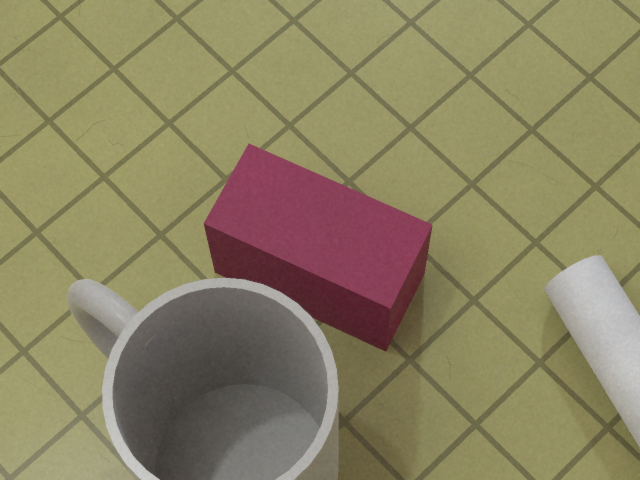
The camera is separated from the block located at (318, 245) by 0.49 metres.
The mug located at (214, 382) and the block located at (318, 245) sit about 0.07 metres from each other.
Looking through the camera, pixel (264, 138) is about 0.56 metres away.
The 3D distance between pixel (542, 66) and pixel (176, 474) comes to 0.22 metres.
Of pixel (127, 374) and pixel (176, 474), the camera is closer to pixel (127, 374).
From pixel (339, 88) to pixel (143, 275) it is 0.11 metres.
The z-distance from the camera to the mug located at (214, 382) is 0.51 metres.
